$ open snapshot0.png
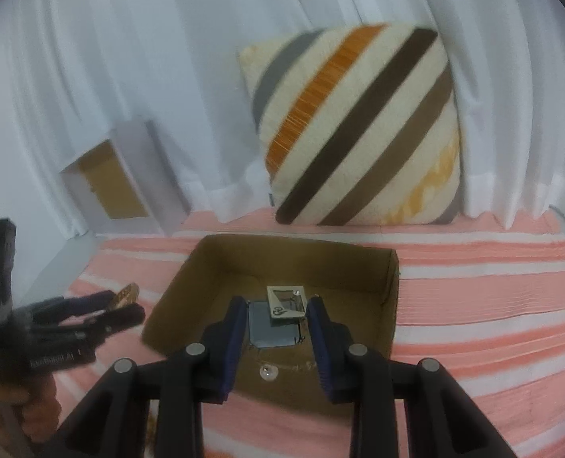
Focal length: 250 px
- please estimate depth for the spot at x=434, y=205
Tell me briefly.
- 38.0 cm from the camera.
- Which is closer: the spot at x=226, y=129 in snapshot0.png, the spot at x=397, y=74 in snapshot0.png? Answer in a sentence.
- It's the spot at x=397, y=74 in snapshot0.png.
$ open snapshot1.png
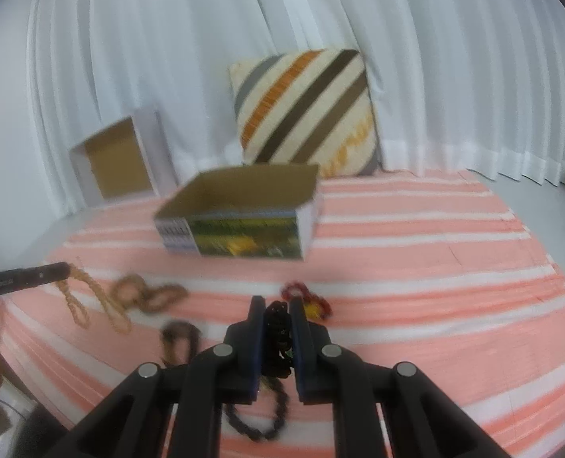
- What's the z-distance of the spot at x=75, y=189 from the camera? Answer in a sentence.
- The spot at x=75, y=189 sits about 82.5 cm away.
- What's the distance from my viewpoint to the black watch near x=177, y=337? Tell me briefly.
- 26.3 cm, roughly.
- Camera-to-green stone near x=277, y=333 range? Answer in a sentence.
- The camera is 10.3 cm from the green stone near x=277, y=333.
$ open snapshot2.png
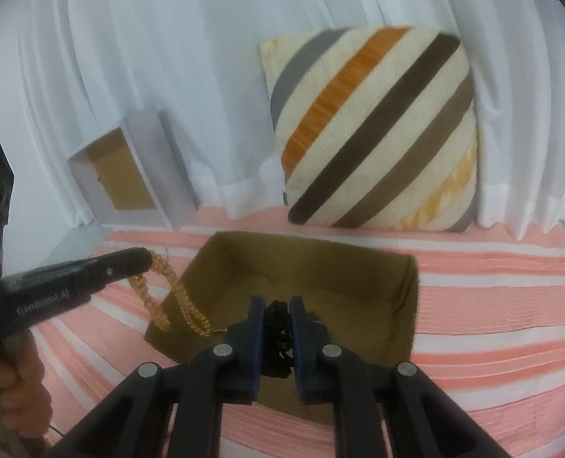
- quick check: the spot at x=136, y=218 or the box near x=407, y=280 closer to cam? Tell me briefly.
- Should be the box near x=407, y=280.
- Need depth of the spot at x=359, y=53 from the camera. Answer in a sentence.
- It's roughly 30.7 cm from the lens.
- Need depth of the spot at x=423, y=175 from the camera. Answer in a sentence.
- It's about 34.5 cm away.
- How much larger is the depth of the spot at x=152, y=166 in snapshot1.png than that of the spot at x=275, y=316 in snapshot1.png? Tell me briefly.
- Roughly 57.1 cm farther from the camera.
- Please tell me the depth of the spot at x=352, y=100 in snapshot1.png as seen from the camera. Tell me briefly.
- Roughly 56.8 cm.
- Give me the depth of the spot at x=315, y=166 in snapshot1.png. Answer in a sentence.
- The depth is 48.1 cm.
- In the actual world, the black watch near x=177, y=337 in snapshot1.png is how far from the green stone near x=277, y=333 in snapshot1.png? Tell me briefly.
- Looks like 22.4 cm.
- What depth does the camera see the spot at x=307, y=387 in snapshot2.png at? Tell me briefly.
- Roughly 6.1 cm from the viewpoint.
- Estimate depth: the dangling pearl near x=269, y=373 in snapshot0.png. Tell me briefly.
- Close to 27.0 cm.
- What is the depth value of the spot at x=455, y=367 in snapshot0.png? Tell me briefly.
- Roughly 20.8 cm from the viewpoint.
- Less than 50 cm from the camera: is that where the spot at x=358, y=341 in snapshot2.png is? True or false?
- True
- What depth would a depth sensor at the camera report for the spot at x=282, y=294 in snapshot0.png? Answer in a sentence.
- That's 12.8 cm.
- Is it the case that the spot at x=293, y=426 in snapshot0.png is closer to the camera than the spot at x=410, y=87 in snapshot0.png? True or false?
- True
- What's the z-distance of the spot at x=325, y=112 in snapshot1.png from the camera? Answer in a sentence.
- It's about 57.8 cm away.
